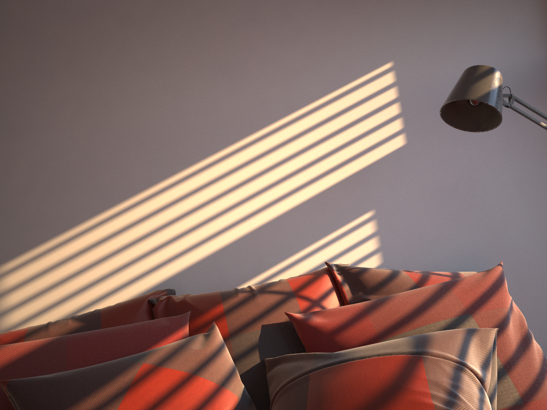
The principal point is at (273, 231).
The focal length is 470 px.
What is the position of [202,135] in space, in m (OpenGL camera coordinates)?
(-0.30, 0.40, -1.97)

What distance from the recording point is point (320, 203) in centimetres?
201

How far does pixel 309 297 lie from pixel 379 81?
1.04m

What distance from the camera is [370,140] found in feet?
6.76

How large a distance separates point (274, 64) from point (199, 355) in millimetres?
1290

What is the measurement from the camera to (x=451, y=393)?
101 cm

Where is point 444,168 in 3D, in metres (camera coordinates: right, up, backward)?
(0.76, 0.28, -2.09)

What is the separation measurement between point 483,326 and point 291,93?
1.22 metres

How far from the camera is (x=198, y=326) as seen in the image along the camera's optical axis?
1.58 meters

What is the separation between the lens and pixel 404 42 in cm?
211

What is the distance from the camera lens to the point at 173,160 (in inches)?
76.6

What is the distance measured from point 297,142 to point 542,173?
1.14m

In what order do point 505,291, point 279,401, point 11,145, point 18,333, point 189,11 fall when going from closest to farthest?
point 279,401
point 505,291
point 18,333
point 11,145
point 189,11

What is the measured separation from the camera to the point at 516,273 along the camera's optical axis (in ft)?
6.88

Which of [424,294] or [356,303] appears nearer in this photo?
[424,294]

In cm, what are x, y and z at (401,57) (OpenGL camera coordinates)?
(57, 77, -211)

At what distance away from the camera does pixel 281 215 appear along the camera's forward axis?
1.98 m

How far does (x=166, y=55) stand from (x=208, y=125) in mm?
338

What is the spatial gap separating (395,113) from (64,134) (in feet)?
4.58

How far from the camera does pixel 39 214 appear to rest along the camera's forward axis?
1.86 m

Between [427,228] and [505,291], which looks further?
[427,228]

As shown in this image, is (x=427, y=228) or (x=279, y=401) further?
(x=427, y=228)

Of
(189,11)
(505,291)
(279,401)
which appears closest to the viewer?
(279,401)
